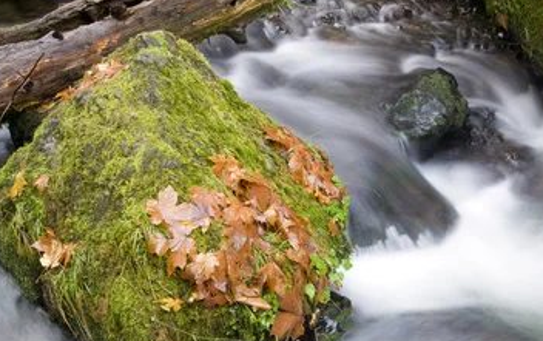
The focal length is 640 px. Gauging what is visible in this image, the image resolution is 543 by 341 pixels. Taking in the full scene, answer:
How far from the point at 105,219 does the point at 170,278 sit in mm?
575

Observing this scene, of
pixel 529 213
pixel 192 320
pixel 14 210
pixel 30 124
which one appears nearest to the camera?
pixel 192 320

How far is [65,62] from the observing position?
5.12 meters

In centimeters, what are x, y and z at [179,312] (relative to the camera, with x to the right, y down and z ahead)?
(-48, 74, 334)

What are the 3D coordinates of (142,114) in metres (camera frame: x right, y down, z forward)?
(-0.80, -0.34, 4.07)

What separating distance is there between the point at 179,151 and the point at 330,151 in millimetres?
2543

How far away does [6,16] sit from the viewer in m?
8.17

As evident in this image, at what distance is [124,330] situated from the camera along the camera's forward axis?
3393mm

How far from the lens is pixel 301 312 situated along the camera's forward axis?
3.68 meters

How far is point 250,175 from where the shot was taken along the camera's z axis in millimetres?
3960

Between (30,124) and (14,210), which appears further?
(30,124)

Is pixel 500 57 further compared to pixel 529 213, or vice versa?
pixel 500 57

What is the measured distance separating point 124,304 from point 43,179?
43.6 inches

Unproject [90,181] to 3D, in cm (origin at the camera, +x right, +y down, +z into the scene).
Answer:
(-106, 7, 387)

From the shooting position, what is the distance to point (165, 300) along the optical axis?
10.9 ft

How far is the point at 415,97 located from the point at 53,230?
13.8 feet

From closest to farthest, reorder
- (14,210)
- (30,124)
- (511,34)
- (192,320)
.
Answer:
(192,320)
(14,210)
(30,124)
(511,34)

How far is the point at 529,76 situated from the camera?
773 cm

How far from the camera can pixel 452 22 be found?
28.6 ft

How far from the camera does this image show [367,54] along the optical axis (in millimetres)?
8072

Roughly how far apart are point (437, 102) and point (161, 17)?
2.94m

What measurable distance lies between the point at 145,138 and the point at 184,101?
0.52 metres

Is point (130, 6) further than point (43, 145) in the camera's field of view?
Yes
